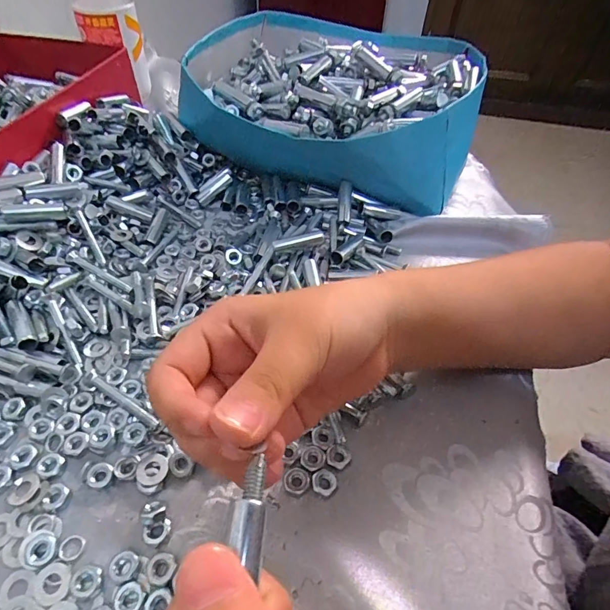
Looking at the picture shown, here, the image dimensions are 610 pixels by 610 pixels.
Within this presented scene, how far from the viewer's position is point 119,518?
204 millimetres

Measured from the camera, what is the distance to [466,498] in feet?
0.72

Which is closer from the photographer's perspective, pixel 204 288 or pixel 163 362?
pixel 163 362

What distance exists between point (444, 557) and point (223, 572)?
147mm

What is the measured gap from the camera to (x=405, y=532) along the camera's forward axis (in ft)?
0.68

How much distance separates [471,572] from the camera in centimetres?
19.7

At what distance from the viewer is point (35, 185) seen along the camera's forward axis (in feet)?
1.02

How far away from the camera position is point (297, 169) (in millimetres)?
368

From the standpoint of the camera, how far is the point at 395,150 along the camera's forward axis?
1.072ft

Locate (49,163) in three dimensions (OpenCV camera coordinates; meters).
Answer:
(-0.211, -0.117, 0.334)

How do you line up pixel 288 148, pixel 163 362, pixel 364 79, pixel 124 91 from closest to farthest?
pixel 163 362 < pixel 288 148 < pixel 364 79 < pixel 124 91

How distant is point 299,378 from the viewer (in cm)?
14.3

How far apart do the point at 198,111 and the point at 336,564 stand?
0.36m

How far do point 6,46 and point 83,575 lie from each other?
0.55 meters

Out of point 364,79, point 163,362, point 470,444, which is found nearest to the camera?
point 163,362

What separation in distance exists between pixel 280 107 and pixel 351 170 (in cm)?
7.8

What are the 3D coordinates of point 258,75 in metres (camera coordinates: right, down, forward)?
(-0.043, -0.213, 0.382)

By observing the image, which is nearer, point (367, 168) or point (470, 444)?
point (470, 444)

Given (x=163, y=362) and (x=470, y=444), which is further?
(x=470, y=444)

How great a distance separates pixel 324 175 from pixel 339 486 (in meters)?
0.26

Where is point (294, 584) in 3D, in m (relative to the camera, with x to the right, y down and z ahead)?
(-0.005, 0.131, 0.188)

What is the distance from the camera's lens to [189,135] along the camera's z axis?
0.40m

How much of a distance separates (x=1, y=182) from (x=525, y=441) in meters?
0.40
